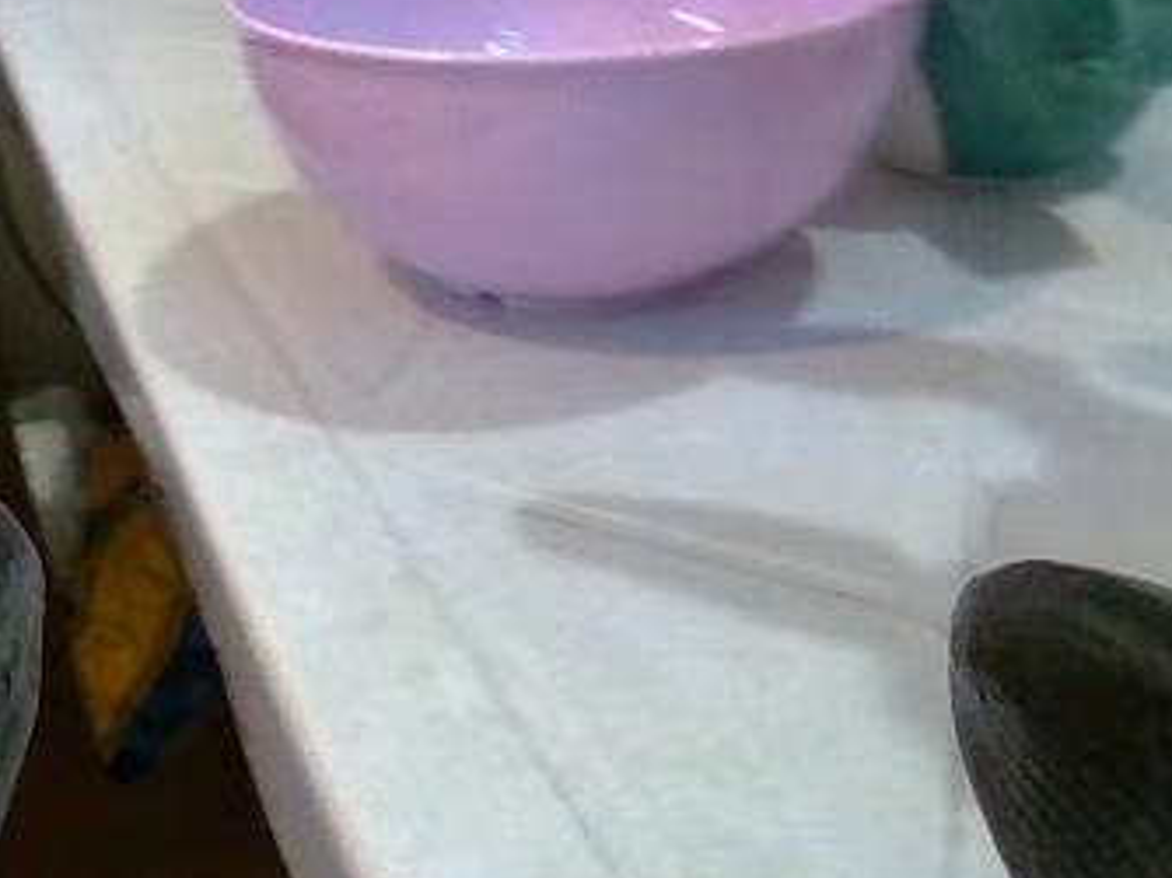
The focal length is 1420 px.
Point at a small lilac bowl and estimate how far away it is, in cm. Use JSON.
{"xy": [565, 99], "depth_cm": 23.2}
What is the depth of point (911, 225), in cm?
30.9
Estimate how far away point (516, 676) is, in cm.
19.8
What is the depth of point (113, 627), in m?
0.864
